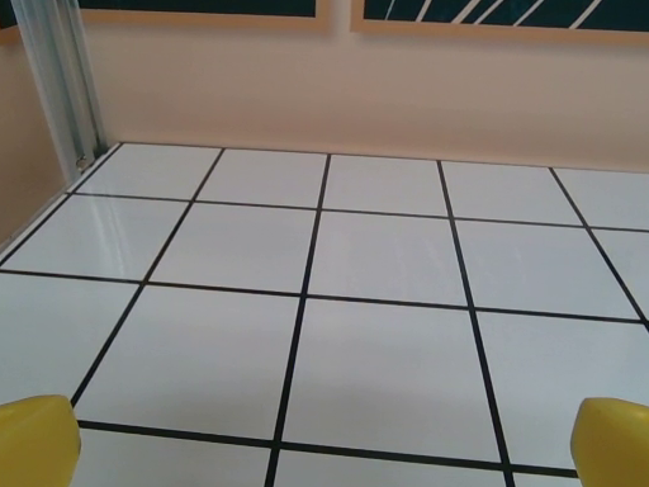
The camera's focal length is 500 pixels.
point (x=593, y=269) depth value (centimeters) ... 33.0
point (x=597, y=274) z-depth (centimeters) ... 32.6
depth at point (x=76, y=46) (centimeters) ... 46.1
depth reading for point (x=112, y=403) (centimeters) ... 23.7
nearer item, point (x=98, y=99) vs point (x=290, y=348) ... point (x=290, y=348)
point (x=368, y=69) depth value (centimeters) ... 45.5
